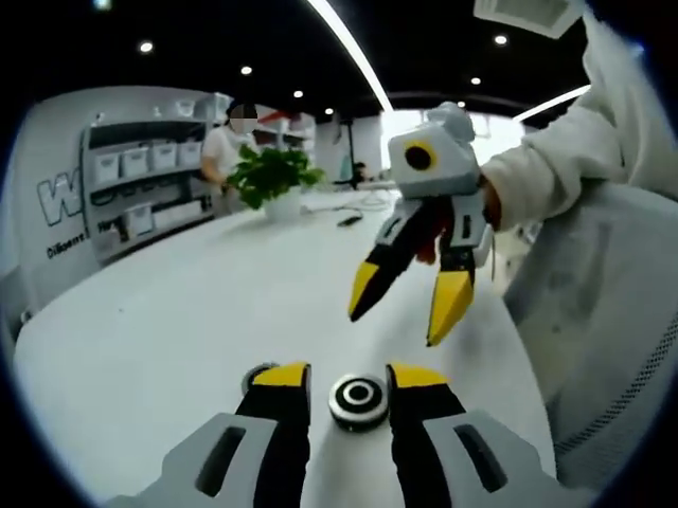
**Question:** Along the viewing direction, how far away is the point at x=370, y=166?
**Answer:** approximately 496.7cm

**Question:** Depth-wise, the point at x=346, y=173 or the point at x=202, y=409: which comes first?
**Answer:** the point at x=202, y=409

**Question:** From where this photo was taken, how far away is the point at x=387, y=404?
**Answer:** approximately 12.3cm

